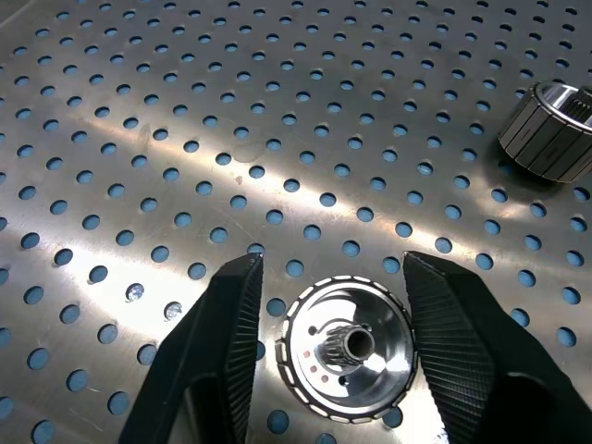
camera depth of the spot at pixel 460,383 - 68 millimetres
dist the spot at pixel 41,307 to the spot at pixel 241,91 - 124 millimetres
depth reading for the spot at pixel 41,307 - 129 millimetres
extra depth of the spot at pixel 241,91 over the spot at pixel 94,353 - 54 millimetres
